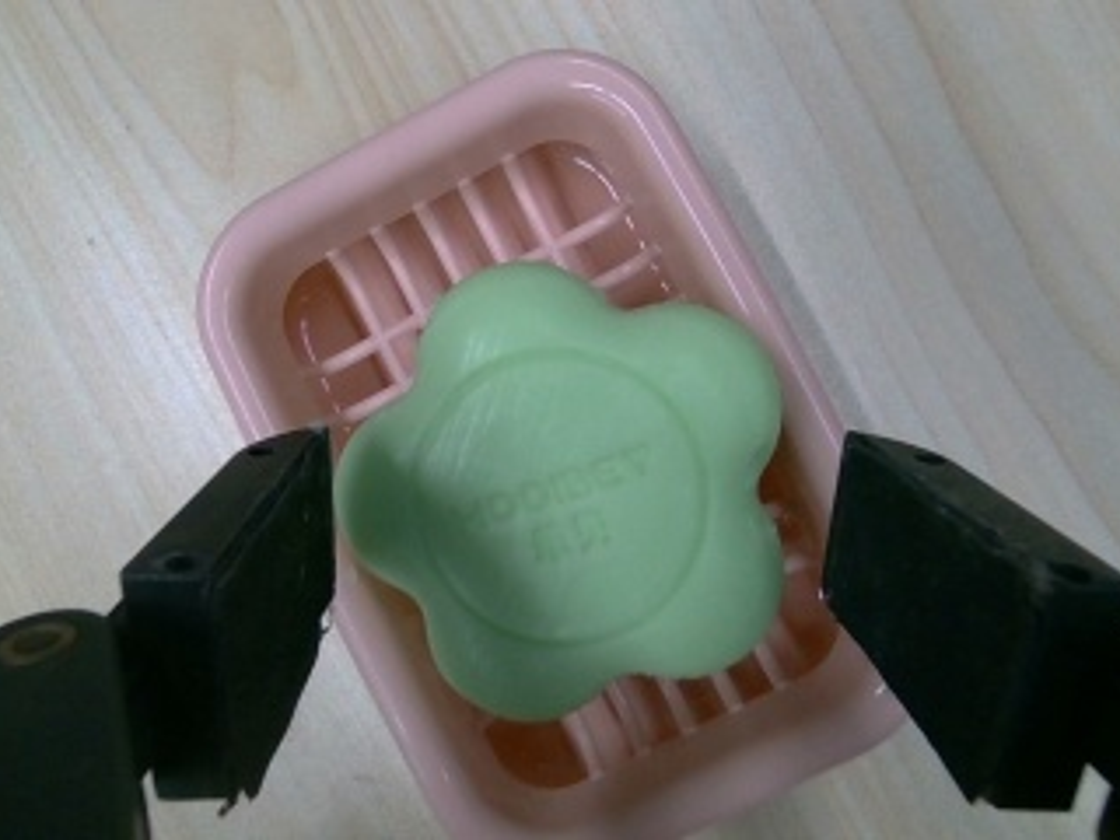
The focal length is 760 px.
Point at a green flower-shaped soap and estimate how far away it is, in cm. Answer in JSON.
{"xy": [551, 509], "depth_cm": 9.9}
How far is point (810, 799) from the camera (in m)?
0.15
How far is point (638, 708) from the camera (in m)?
0.14
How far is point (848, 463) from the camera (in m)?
0.09
